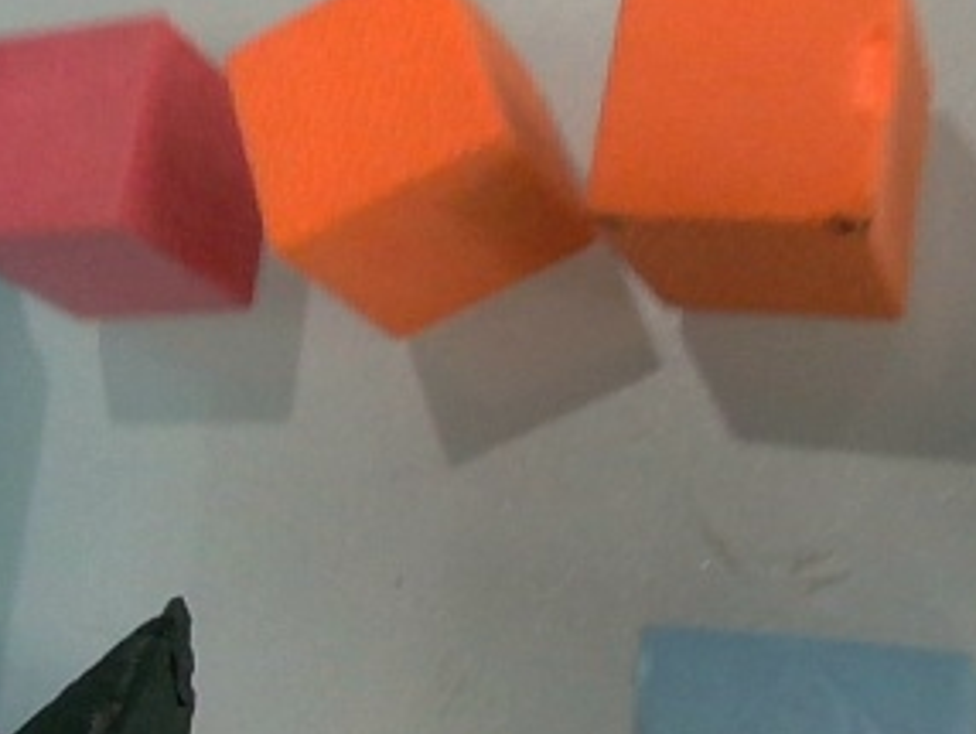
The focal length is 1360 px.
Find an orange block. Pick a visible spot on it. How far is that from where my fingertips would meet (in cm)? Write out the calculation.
Where the fingertips would meet: at (698, 635), depth ≈ 10.0 cm
Orange block: at (418, 186), depth ≈ 30.1 cm
Forward = object depth − fingertip depth = 30.1 − 10.0 = 20.1 cm
Right of the fingertips ≈ -4.6 cm
Down from the fingertips ≈ -5.4 cm
Total distance = √(forward² + right² + down²) = √(20.1² + (-4.6)² + (-5.4)²) = 21.3 cm
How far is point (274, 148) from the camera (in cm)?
31.3
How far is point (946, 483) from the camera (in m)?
0.30
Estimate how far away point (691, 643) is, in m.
0.24
